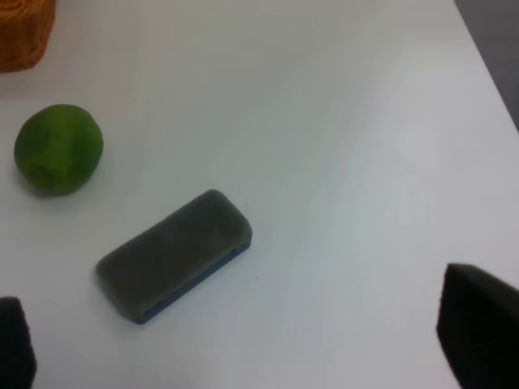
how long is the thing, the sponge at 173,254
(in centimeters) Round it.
10 centimeters, roughly.
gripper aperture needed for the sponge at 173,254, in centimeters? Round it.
I'd put it at 5 centimeters.
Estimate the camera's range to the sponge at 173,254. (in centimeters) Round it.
It's roughly 33 centimeters from the lens.
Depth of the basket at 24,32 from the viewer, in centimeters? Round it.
It's 42 centimeters away.
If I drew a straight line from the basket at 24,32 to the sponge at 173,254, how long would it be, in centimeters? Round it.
approx 24 centimeters
